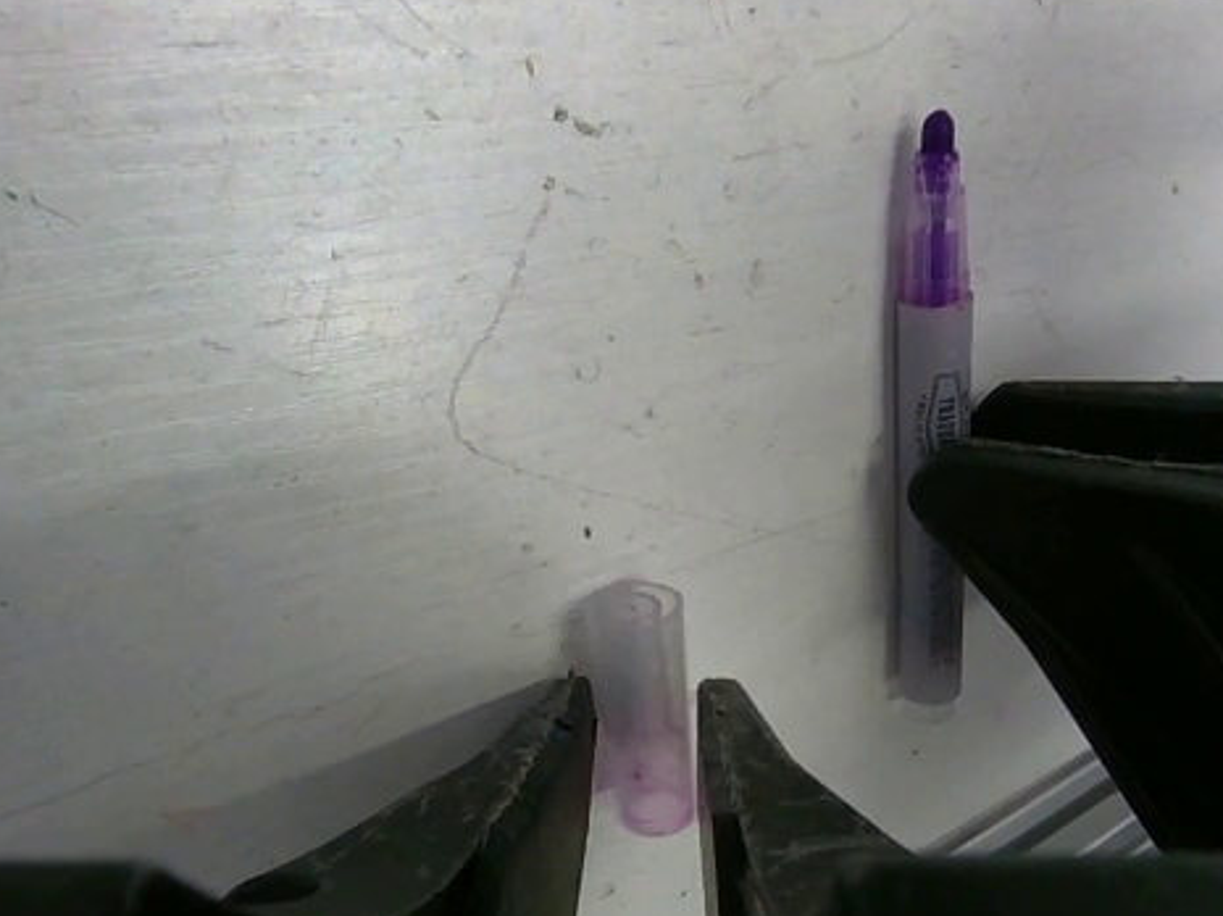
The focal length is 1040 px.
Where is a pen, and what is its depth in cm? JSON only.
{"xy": [937, 298], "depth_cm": 15.0}
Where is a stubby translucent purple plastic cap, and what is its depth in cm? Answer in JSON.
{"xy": [632, 619], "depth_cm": 14.9}
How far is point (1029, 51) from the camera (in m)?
0.151
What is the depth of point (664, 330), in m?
0.134
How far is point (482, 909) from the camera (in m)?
0.086
